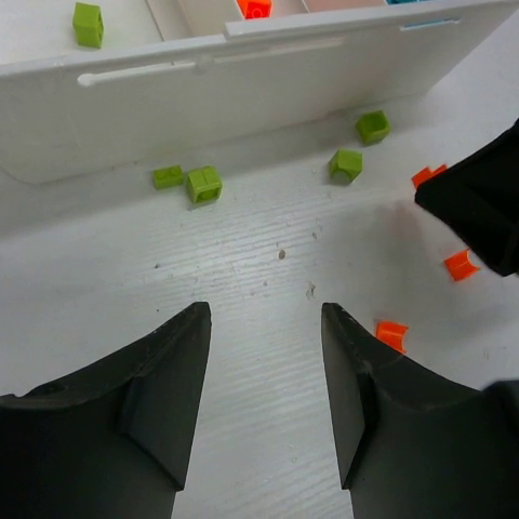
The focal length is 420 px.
> Getting the lime green lego located at (x=87, y=22) to the lime green brick located at (x=346, y=162) means moving it which way on screen, right or left?
Right.
> Would the fingertips stop short of the lime green brick located at (x=346, y=162) with the gripper advancing 9cm?
Yes.
> Determine whether the lime green lego located at (x=87, y=22) is down or up from the lime green brick located at (x=346, y=162) in the image.
Up.
